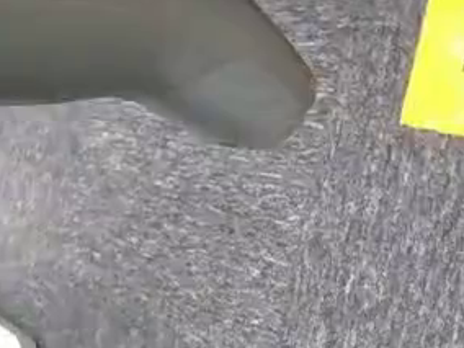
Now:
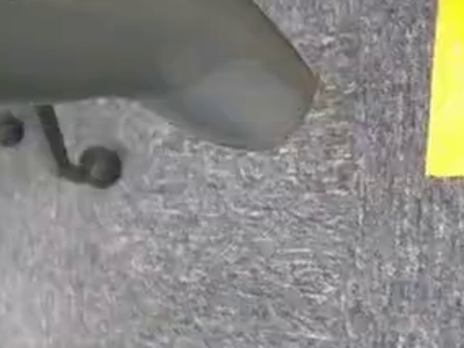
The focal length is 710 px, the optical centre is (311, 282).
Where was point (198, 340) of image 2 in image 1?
[165, 246]
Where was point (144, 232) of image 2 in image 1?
[126, 132]
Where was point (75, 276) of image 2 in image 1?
[55, 164]
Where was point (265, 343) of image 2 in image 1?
[227, 259]
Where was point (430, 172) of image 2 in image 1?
[404, 120]
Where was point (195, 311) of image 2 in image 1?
[166, 217]
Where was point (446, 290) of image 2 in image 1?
[400, 236]
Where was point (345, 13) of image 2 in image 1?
out of view
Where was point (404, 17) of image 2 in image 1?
out of view
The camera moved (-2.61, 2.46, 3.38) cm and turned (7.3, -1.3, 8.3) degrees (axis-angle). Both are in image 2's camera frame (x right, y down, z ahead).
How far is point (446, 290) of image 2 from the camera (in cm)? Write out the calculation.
In image 1: (400, 236)
Lens distortion: small
Without the rotation = (400, 236) rotated by (-7.3, 1.3, -8.3) degrees = (415, 313)
Disparity in x = 415 - 446 = -31 px
Pixels from centre = 415 - 311 = 104 px
Depth = (focal length × move right - pixels from centre × move ahead) / disparity = (710 × (-2.61) - 104 × 3.38) / (-31) = (-1853.1 - 351.52) / (-31) = -2204.62 / (-31) = 71.1 cm
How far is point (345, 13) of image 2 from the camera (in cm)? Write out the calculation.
In image 1: out of view, so can't triangulate
Depth ≈ 81.4 cm
